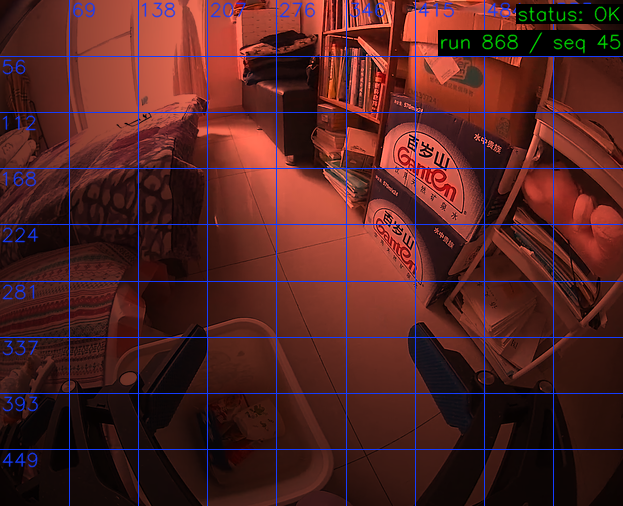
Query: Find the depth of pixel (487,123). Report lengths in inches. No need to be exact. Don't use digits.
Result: thirteen inches
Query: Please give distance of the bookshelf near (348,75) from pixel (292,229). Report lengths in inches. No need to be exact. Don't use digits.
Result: twenty-five inches
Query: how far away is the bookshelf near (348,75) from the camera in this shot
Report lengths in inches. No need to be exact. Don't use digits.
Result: thirty inches
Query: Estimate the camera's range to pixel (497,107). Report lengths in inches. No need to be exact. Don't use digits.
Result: twelve inches
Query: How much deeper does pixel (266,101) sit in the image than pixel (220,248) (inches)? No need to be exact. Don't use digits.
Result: seventeen inches
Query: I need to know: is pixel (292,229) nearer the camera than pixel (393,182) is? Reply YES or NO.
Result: NO
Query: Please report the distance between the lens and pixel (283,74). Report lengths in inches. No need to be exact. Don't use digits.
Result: fifty-two inches
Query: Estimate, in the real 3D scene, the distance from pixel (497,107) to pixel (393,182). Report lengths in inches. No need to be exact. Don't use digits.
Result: fifteen inches
